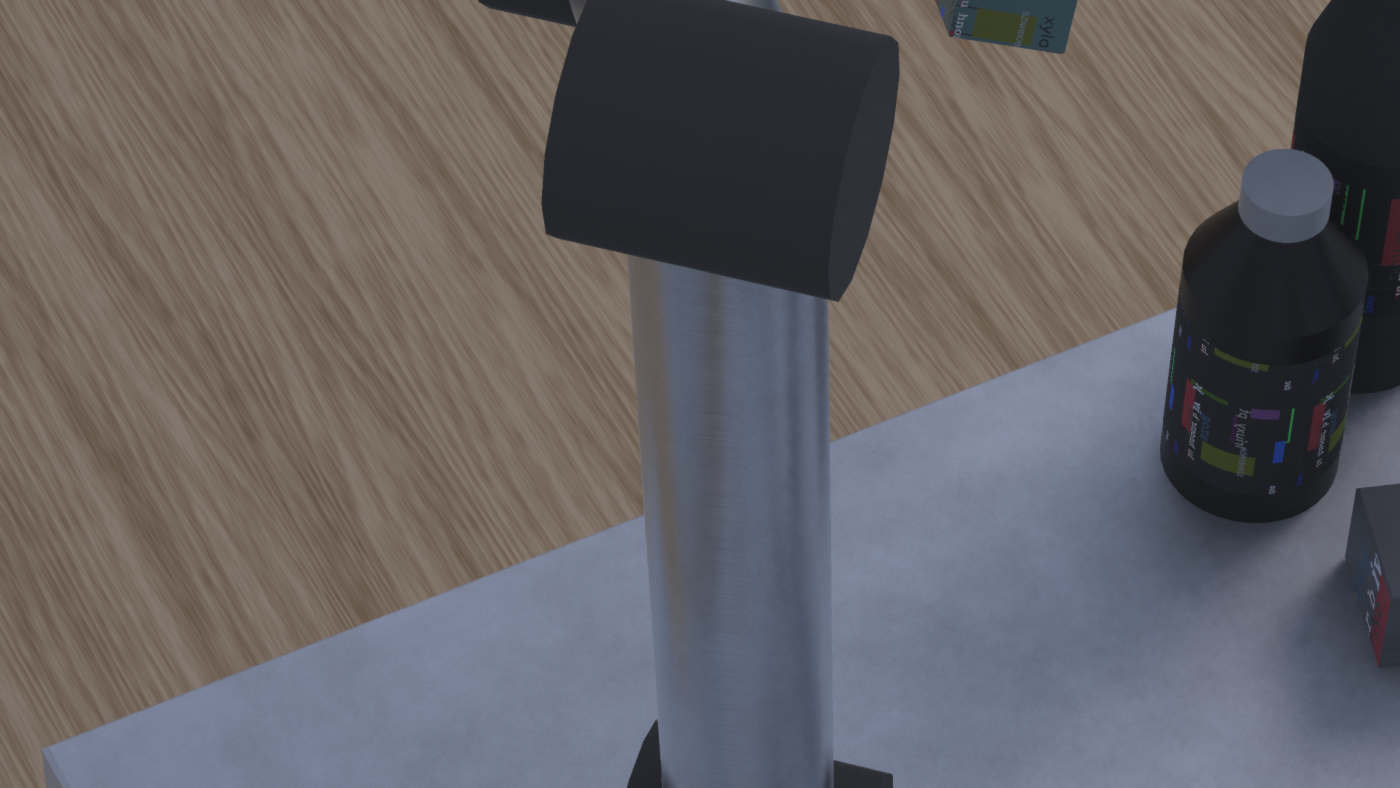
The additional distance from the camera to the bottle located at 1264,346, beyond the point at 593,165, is 0.50 meters.
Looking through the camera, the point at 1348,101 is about 1.80 meters away.
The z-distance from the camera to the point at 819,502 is 1.45 meters.
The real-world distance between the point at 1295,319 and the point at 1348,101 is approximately 0.08 meters.
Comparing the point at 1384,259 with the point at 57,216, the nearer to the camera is the point at 1384,259.
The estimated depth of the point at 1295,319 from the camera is 1.79 meters.
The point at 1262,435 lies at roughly 1.83 meters from the camera.
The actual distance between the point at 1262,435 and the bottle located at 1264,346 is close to 0.04 meters.
